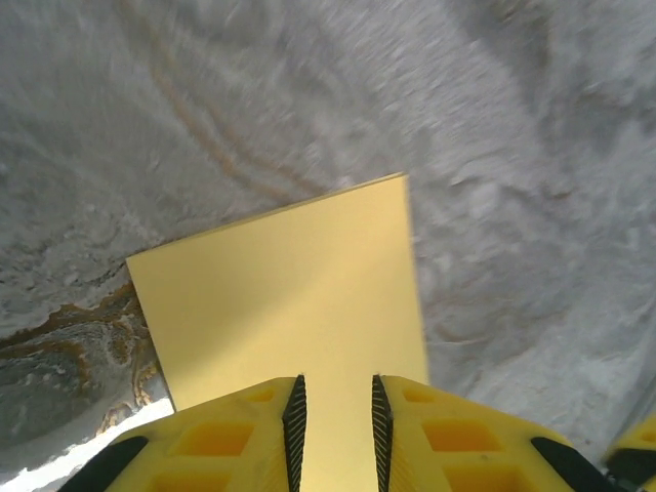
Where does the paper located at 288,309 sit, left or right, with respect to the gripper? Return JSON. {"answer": "left"}
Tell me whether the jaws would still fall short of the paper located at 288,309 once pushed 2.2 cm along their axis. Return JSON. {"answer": true}
